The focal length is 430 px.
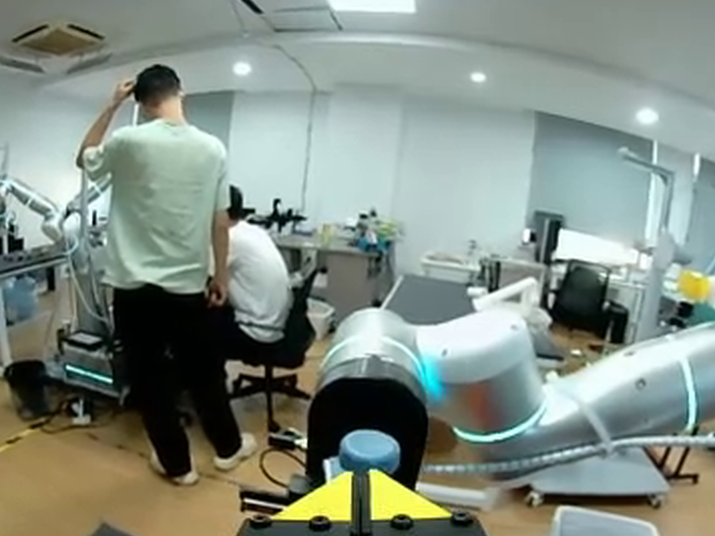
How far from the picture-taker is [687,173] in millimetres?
4326

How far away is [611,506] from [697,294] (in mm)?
2735

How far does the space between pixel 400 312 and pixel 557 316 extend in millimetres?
2397

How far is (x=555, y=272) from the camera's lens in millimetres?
4307

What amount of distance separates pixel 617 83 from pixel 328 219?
3.405 m

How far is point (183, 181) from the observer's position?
4.474ft

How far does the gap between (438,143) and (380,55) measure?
4.980 ft

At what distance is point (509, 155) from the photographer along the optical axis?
185.21 inches

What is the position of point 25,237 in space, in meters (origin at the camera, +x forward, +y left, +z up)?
(3.815, 3.809, 0.468)

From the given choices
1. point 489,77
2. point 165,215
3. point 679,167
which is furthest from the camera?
point 679,167

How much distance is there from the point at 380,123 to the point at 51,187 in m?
4.031

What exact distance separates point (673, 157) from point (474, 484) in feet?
16.817

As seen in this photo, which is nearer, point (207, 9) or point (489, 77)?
point (207, 9)

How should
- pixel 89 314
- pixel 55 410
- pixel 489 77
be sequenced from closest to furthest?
pixel 55 410 → pixel 89 314 → pixel 489 77

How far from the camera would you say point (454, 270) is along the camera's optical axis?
131.19 inches

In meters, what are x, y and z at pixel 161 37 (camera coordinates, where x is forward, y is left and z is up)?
(3.124, 1.720, 2.116)

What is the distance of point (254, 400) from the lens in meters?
2.360

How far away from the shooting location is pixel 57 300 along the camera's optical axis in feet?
11.031

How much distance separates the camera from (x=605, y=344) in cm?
405.4

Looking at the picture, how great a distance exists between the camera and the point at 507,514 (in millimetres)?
1534

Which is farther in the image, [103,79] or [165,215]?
[103,79]

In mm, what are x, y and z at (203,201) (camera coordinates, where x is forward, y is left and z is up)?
(1442, 544, 245)

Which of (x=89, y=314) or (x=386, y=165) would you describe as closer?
(x=89, y=314)
